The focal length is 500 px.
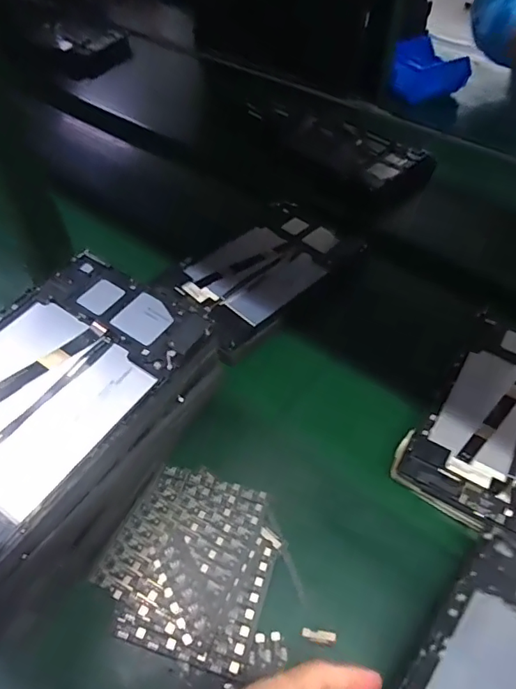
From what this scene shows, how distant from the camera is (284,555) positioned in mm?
417

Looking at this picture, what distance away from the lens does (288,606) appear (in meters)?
0.394

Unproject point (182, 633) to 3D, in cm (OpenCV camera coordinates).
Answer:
(-5.7, 21.6, 37.4)

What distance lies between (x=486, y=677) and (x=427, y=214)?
0.750 metres

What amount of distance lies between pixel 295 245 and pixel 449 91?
0.545 m

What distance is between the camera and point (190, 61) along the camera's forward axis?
1180 millimetres

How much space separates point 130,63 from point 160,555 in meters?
1.088

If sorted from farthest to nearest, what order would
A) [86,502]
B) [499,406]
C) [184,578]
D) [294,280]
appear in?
[294,280], [499,406], [184,578], [86,502]

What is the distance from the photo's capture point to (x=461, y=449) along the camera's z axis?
465 millimetres

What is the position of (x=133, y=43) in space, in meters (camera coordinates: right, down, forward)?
(-0.276, -0.663, 1.101)

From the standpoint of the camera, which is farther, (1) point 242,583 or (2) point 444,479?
(2) point 444,479

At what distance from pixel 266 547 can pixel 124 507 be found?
124 mm

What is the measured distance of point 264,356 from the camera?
54.8 cm

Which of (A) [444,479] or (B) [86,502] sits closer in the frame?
(B) [86,502]

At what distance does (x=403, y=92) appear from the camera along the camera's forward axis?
911 mm

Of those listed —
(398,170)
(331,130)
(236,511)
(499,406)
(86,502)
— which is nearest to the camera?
(86,502)

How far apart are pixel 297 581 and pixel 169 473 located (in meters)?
0.146

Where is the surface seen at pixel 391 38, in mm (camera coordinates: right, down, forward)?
(226, -517, 843)

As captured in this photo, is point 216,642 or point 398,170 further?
point 398,170

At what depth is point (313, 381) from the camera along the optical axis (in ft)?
1.776

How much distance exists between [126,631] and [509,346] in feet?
1.523

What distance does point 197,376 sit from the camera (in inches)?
15.97

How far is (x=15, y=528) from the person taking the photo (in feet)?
1.008
